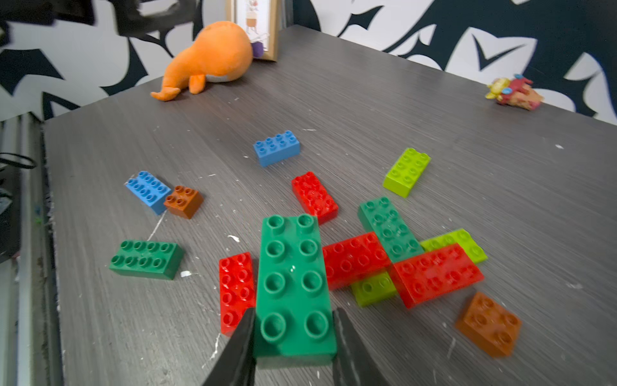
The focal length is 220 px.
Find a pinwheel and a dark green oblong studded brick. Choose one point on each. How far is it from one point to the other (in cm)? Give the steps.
Pinwheel: pixel (434, 274), depth ~ 17.9 cm
Dark green oblong studded brick: pixel (293, 267), depth ~ 9.6 cm
Gap across the image ~ 12.0 cm
Depth gap = 17.9 - 9.6 = 8.3 cm
Distance = sqrt(gap across the image**2 + depth gap**2) = sqrt(12.0**2 + 8.3**2) = 14.6 cm
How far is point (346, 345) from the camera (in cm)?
7.1
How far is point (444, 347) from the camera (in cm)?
17.8
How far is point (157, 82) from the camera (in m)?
0.558
